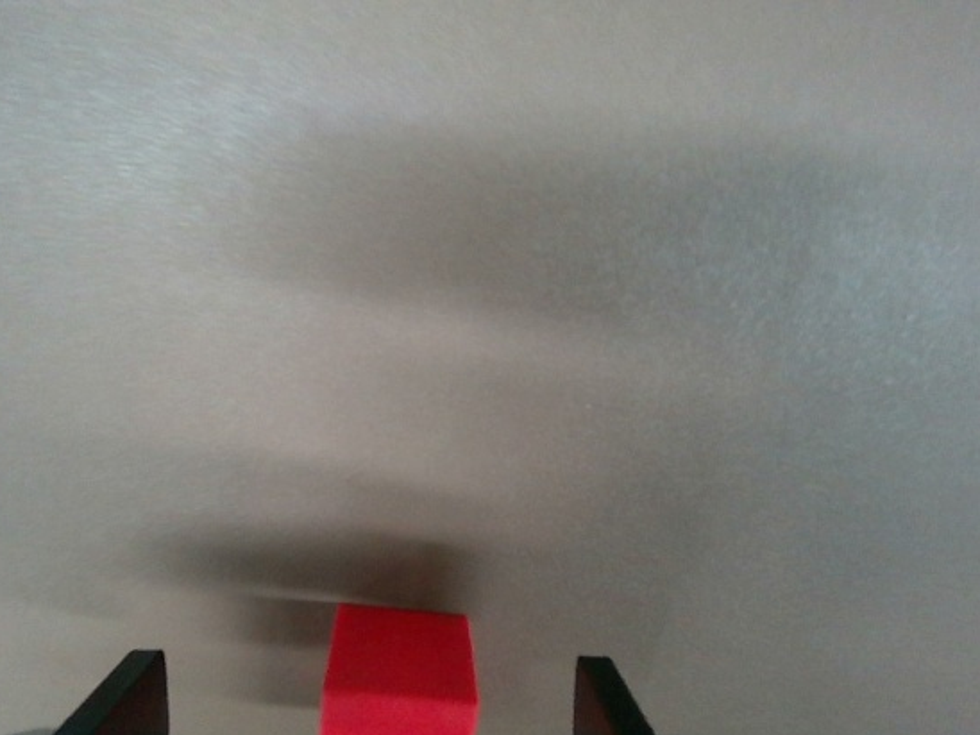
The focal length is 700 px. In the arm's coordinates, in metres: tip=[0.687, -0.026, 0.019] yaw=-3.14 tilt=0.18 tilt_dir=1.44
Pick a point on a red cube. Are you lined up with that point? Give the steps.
Red cube: at (401, 730)
Spot straight below the gripper: (371, 698)
Gap right in the image ≈ 0.008 m
Gap up in the image ≈ 0.002 m
Image right, in the arm's axes = (cos(yaw), sin(yaw)) = (cos(-3.14), sin(-3.14)) = (-1.000, -0.002)
Image up, in the arm's axes = (-sin(yaw), cos(yaw)) = (0.002, -1.000)
Move = gap right · image right + gap up · image up = 0.008 · (-1.000, -0.002) + 0.002 · (0.002, -1.000) = (-0.008, -0.002) m
New position = tip + move = (0.687, -0.026) + (-0.008, -0.002) = (0.679, -0.028) m
Distance to move = √((-0.008)² + (-0.002)²) = 0.008 m
Lined up (within 0.02 m)? 0.008 < 0.02, so yes
